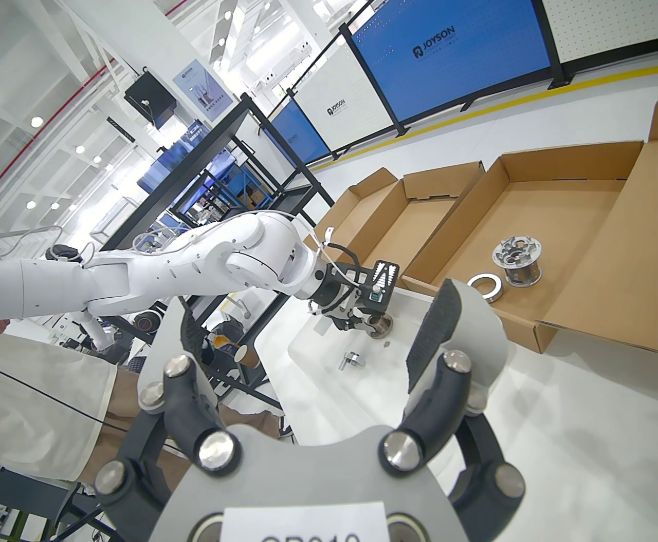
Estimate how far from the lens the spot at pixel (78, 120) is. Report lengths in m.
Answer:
approx. 3.357 m
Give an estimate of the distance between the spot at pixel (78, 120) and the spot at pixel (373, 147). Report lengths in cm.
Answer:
approx. 437.9 cm
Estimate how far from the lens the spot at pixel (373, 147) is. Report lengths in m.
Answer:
approx. 2.846 m
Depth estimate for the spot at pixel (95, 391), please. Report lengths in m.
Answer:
approx. 0.635 m
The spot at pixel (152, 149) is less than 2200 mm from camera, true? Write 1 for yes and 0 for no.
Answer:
0
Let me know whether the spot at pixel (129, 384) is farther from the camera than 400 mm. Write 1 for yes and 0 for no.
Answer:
1
